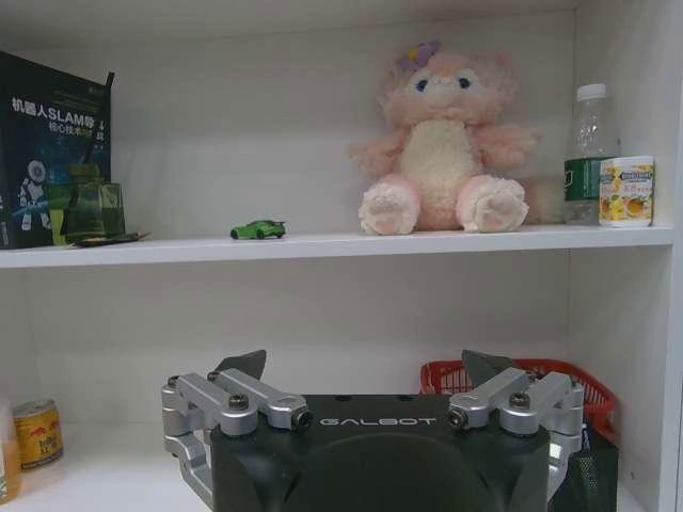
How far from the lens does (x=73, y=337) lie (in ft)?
2.504

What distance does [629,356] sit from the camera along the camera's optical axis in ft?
1.739

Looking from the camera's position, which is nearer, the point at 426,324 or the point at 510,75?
the point at 510,75

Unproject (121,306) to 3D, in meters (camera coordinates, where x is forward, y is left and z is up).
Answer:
(0.749, 0.398, -0.080)

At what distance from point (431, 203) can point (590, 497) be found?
381 mm

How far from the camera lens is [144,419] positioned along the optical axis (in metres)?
0.776

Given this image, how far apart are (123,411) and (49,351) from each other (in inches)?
6.88

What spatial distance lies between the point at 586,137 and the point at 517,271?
0.239 metres

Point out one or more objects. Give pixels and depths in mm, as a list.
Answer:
- bottle (589, 149): 527 mm
- dark book (53, 149): 611 mm
- small yellow-and-white carton (626, 191): 471 mm

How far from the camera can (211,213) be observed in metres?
0.716

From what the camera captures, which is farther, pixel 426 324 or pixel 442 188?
pixel 426 324

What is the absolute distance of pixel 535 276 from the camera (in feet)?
2.269

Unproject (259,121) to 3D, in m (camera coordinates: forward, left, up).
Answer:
(0.689, 0.137, 0.233)

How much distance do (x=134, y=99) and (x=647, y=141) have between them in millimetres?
747

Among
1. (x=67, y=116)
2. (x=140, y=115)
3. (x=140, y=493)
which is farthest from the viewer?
(x=140, y=115)

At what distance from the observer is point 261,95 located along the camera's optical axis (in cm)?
68.3

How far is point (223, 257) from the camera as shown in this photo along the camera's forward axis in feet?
1.578

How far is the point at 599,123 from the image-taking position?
20.87 inches
